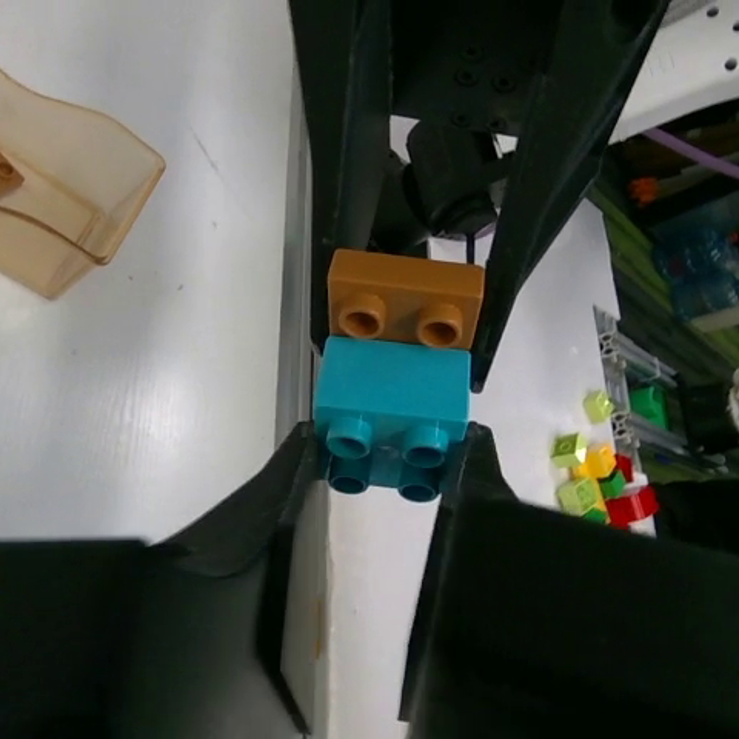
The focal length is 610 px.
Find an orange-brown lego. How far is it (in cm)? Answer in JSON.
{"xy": [384, 296], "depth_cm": 12.4}
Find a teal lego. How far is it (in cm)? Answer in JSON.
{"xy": [390, 401], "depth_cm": 12.4}
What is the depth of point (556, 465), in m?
0.682
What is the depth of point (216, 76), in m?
0.461
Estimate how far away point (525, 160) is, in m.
0.120
